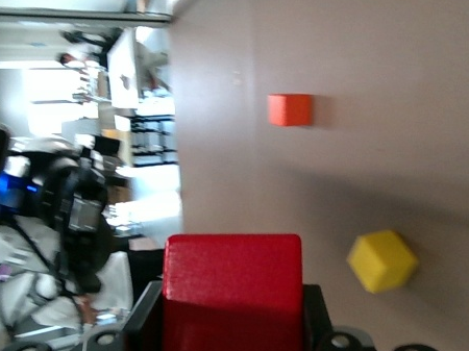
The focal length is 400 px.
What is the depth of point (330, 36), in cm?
57.9
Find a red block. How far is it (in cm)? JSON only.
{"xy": [231, 305], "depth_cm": 14.1}
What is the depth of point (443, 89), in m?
0.410
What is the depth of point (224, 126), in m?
1.038
